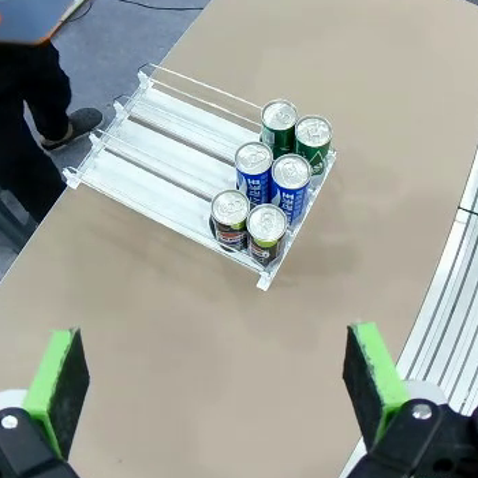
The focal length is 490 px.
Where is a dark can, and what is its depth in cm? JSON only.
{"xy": [266, 220], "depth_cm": 62.3}
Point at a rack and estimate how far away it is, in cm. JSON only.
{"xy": [161, 159], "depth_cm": 81.7}
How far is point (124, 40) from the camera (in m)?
2.182
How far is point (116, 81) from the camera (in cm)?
208.4
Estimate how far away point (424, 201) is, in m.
0.749
